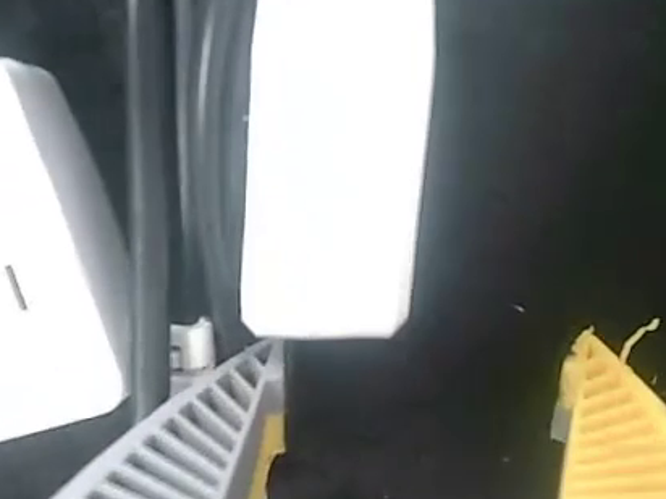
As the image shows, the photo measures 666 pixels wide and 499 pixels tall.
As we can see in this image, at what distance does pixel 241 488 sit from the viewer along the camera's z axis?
9.9 cm

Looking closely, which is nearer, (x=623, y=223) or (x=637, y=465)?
(x=637, y=465)

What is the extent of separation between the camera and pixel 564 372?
0.383 feet

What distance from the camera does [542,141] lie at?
4.84 inches

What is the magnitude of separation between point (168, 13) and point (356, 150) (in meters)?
0.036

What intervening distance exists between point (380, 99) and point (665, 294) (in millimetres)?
64

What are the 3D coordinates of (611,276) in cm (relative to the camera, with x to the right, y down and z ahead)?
(4.9, 0.5, 12.8)

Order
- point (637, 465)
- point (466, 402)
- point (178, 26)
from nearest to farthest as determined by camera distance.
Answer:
point (637, 465) → point (178, 26) → point (466, 402)

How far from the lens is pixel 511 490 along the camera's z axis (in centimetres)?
13.9

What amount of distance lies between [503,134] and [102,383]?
8.1cm

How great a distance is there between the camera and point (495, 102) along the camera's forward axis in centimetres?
12.2

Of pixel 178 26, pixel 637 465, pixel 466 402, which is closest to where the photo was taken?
pixel 637 465

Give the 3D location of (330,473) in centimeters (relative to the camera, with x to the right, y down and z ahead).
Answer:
(0.0, 4.3, 14.1)

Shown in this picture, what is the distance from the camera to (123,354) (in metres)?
0.129

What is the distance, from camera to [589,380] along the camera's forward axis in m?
0.112

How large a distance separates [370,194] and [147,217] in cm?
3.5

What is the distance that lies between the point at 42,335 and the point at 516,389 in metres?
0.084

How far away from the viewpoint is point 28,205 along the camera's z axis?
12.1cm

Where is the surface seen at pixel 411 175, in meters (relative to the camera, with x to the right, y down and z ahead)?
(0.012, -0.011, 0.108)

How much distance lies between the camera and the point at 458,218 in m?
0.127

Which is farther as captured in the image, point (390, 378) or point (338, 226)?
point (390, 378)

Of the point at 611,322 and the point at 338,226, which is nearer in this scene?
the point at 338,226

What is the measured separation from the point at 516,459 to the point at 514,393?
0.54 inches
